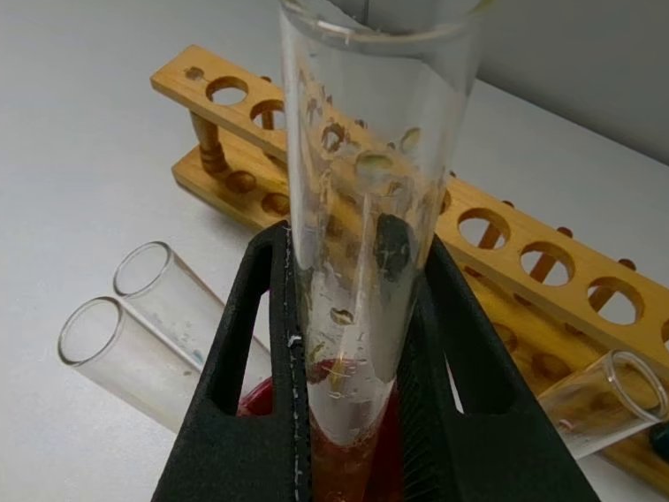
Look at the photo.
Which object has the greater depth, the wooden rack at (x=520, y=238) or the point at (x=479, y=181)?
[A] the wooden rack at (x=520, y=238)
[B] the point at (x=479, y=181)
[B] the point at (x=479, y=181)
